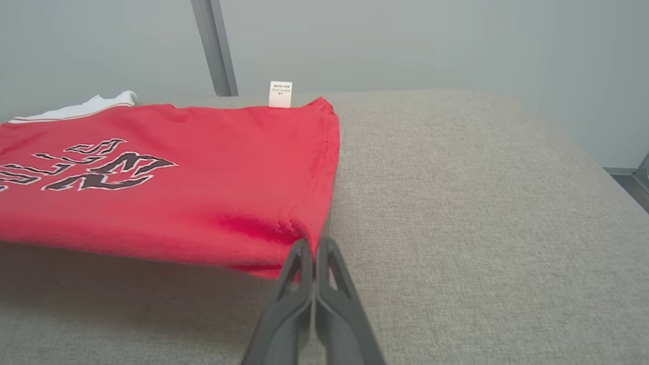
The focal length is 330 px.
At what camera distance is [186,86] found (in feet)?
2.492

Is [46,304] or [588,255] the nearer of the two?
[46,304]

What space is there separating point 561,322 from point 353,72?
0.609m

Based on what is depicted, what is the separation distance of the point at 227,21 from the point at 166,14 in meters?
0.128

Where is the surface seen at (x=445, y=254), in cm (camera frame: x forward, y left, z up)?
(22.5, -8.2, -4.9)

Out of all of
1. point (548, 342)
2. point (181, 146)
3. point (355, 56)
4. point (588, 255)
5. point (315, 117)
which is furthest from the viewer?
point (355, 56)

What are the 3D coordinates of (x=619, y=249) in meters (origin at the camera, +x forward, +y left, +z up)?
(0.234, -0.210, -0.048)

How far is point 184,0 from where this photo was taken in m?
0.660

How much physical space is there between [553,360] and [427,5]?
619 mm

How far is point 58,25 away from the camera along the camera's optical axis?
0.685m

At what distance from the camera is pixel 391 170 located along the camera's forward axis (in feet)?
0.971

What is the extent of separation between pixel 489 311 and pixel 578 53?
0.677m

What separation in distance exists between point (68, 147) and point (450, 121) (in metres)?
0.390

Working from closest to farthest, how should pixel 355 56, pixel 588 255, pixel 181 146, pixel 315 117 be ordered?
pixel 588 255, pixel 181 146, pixel 315 117, pixel 355 56

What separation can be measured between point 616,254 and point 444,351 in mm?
155

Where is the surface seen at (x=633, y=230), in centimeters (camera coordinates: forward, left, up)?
(25.1, -23.5, -3.6)

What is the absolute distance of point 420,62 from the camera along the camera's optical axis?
0.689 meters

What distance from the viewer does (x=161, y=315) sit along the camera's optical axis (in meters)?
0.186

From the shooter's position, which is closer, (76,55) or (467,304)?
(467,304)

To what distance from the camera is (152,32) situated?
27.28 inches

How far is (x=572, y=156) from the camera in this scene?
0.329 metres

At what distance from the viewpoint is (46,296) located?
195 millimetres
